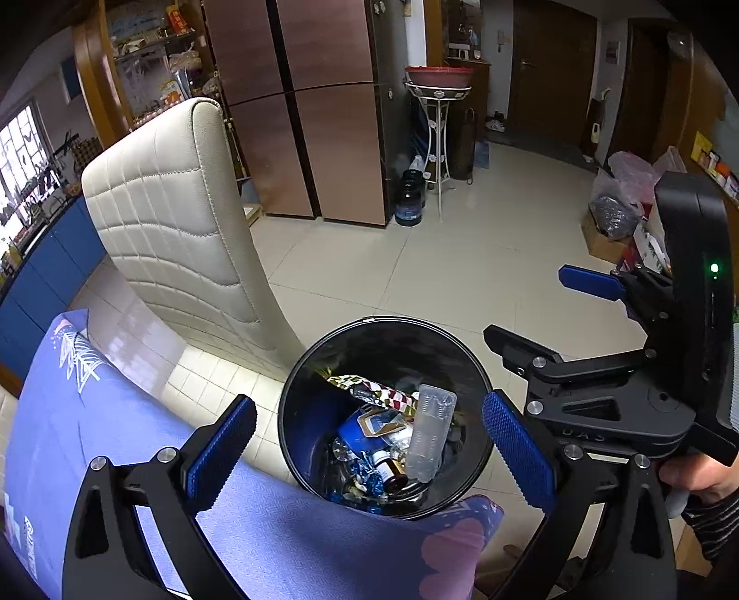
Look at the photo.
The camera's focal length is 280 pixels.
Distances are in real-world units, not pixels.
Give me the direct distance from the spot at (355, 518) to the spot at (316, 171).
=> About 1469 mm.
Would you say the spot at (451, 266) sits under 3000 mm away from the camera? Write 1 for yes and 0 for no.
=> 1
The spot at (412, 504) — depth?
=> About 363 mm.
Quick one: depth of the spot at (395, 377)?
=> About 394 mm.
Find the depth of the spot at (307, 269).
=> About 1368 mm.
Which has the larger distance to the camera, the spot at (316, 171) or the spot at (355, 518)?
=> The spot at (316, 171).
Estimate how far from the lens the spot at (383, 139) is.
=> About 1120 mm.
